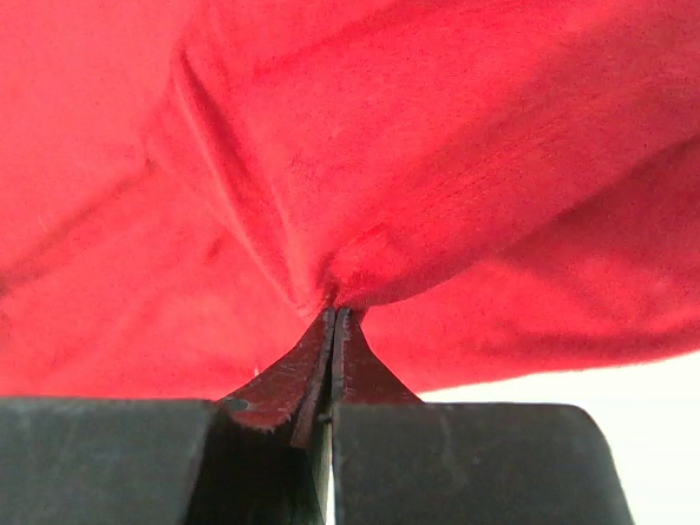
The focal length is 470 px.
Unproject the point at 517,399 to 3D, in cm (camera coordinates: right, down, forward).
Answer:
(7.3, 5.9, 19.9)

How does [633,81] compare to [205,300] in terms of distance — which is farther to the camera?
[205,300]

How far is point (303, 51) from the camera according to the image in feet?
0.50

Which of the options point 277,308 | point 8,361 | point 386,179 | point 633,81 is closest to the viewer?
point 633,81

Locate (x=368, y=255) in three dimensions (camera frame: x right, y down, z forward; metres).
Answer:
(0.007, -0.002, 0.161)

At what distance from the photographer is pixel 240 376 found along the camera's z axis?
0.25 metres

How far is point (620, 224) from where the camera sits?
14.9cm

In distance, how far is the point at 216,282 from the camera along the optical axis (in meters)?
0.22

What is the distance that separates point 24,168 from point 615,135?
0.831 ft

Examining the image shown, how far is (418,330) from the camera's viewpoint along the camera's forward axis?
192 mm

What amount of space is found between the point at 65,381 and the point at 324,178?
10.00 inches

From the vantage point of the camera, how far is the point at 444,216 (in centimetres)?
15.5

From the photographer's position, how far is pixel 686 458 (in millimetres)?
187

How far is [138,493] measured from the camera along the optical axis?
30 millimetres

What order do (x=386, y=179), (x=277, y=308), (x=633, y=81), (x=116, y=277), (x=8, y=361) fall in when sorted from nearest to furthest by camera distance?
(x=633, y=81)
(x=386, y=179)
(x=277, y=308)
(x=116, y=277)
(x=8, y=361)

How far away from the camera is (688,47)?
120mm

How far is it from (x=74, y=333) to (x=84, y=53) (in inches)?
6.62

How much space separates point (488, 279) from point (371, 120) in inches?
2.84

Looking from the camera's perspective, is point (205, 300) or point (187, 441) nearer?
point (187, 441)

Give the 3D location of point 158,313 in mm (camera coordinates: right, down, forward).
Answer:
(-101, 27, 245)

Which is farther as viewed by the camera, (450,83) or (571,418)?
(450,83)

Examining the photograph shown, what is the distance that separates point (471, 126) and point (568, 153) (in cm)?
3.0

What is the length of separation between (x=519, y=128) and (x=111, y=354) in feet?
0.83
